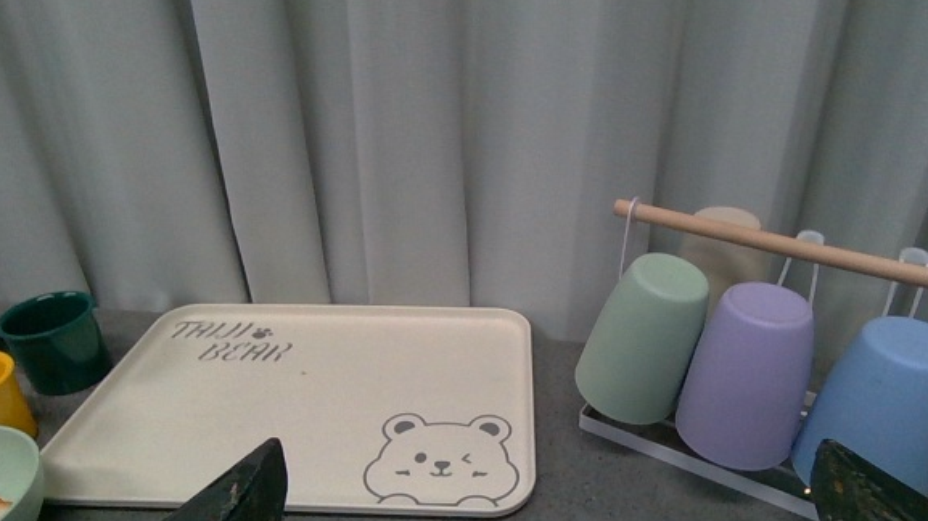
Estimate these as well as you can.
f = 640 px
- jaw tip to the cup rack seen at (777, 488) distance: 420mm.
